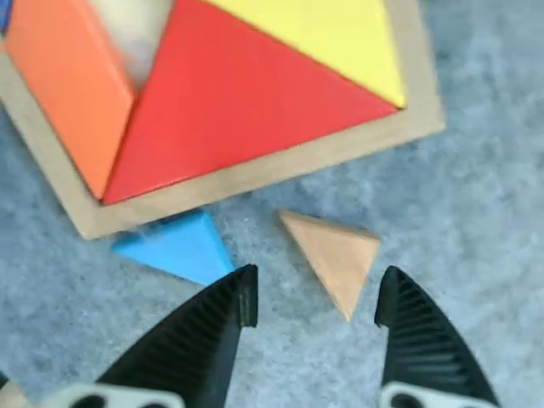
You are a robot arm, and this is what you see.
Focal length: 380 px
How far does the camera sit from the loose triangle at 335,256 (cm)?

approx. 12.8 centimeters

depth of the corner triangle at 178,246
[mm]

approx. 124 millimeters

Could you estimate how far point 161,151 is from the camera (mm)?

approx. 113 millimeters

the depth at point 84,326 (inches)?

approx. 5.7 inches

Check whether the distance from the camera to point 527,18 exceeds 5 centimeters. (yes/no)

yes

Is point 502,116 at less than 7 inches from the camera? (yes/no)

yes

